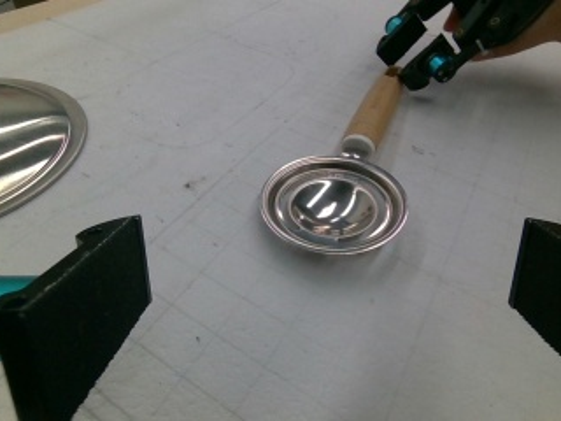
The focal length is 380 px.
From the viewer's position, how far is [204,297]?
16.0 cm

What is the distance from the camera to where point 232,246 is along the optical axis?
0.592 feet

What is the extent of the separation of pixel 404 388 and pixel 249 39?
0.32m

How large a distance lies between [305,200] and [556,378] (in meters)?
0.13

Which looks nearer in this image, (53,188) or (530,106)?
(53,188)

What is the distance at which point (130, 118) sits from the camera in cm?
24.9

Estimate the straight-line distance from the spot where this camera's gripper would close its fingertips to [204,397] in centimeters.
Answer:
7.3

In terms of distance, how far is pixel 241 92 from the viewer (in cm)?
28.4

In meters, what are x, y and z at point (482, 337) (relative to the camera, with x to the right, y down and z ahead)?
(0.085, 0.053, 0.156)

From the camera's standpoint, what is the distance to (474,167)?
24.2 cm

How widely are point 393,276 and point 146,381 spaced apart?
0.367 feet

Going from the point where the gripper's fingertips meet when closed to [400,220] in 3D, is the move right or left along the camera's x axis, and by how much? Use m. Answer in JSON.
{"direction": "right", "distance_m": 0.047}

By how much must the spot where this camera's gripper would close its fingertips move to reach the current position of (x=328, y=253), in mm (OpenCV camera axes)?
(9, 13, 60)

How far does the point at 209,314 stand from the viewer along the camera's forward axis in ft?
0.51

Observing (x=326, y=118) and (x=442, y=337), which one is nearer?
(x=442, y=337)

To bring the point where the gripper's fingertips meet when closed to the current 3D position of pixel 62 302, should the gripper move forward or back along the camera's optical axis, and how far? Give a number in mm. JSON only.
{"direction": "back", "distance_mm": 48}

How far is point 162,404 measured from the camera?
12.9cm

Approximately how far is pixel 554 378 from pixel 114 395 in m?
0.17

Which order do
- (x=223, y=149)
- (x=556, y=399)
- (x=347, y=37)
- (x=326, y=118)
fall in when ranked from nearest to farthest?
(x=556, y=399) → (x=223, y=149) → (x=326, y=118) → (x=347, y=37)

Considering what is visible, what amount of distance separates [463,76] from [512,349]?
26.4 cm

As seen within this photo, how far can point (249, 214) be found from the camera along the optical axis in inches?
7.72

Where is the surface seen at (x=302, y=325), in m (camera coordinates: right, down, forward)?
(0.009, 0.047, 0.154)

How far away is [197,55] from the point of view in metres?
0.32

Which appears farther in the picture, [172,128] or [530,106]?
[530,106]

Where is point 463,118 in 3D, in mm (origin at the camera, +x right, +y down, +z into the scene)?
(140, -70, 285)

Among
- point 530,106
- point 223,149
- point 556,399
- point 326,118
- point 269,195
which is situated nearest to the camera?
point 556,399

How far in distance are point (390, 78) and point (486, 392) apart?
228mm
